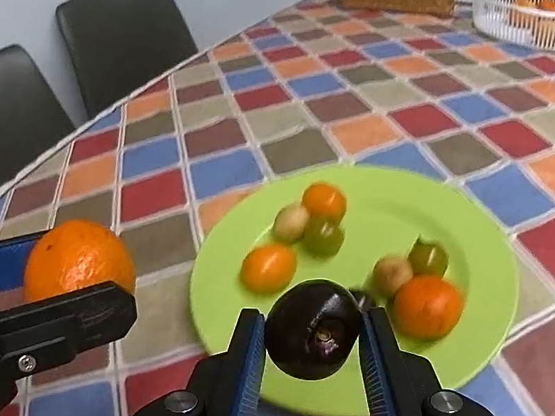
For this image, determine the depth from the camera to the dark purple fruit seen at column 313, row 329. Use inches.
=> 4.4
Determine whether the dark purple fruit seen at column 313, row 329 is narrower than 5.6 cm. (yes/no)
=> yes
